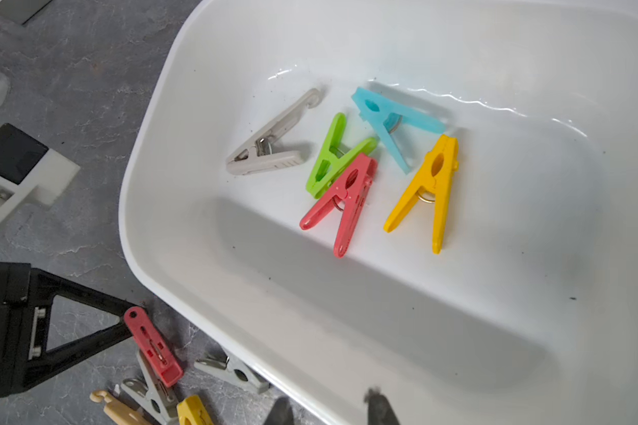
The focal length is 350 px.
Query: If the robot's leftward approach in the camera view was meant to end in line with the red clothespin, which error did it make, stopped short or overshot?
Result: stopped short
Query: Which sideways direction, left or right, would not bring the gripper nearer to the red clothespin as the camera sees it?
Result: right
Query: Suppose the robot wants the white storage box at x=197, y=32 to leave its view as fast as possible. Should it rotate the camera left or right?
Result: right
